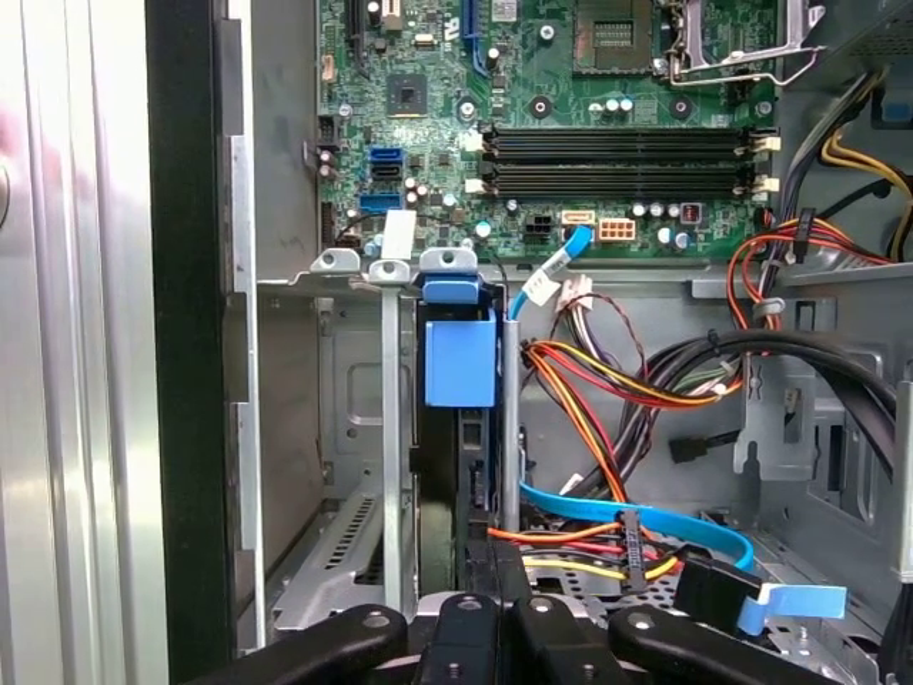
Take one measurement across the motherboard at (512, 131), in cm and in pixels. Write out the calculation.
Actual span ≈ 23.7 cm
Edges: (320, 131), (773, 131)
Span in the image = 773 − 320 = 453 px
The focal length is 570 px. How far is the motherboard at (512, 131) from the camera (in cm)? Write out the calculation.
Depth = focal length × actual span ÷ span in the image = 570 × 23.7 ÷ 453 = 29.8 cm
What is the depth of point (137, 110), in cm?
32.6
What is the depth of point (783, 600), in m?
0.13
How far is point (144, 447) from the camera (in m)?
0.34
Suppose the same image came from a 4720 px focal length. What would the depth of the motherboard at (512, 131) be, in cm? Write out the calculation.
Depth = focal length × actual span ÷ span in the image = 4720 × 23.7 ÷ 453 = 246.9 cm
